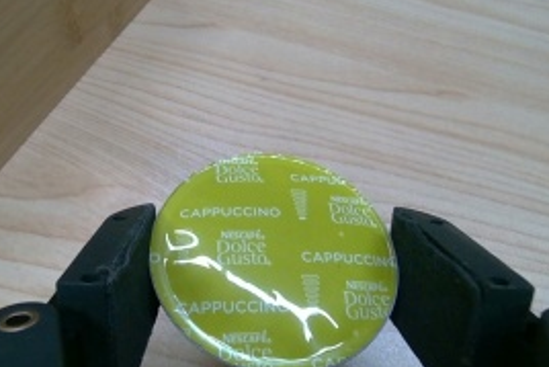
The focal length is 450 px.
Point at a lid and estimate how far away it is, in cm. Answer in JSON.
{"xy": [275, 265], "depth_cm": 8.0}
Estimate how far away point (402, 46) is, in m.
0.20
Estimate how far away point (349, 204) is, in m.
0.09
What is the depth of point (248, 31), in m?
0.20
